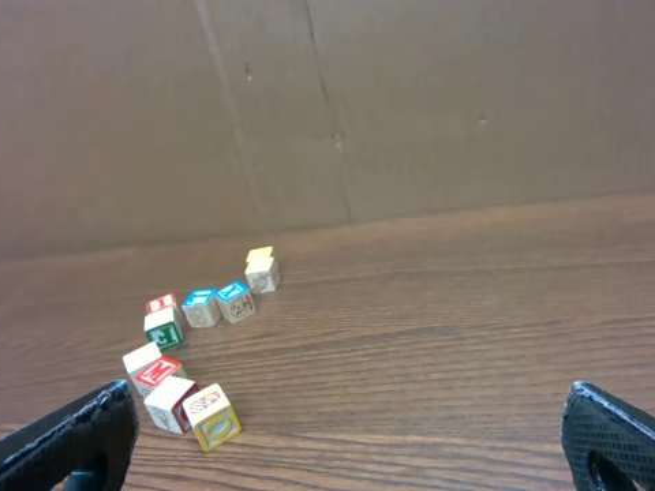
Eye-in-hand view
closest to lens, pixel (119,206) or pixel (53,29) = Pixel (53,29)
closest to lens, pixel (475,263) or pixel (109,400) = Pixel (109,400)
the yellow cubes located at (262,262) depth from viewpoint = 530 millimeters
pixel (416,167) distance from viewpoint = 592 millimeters
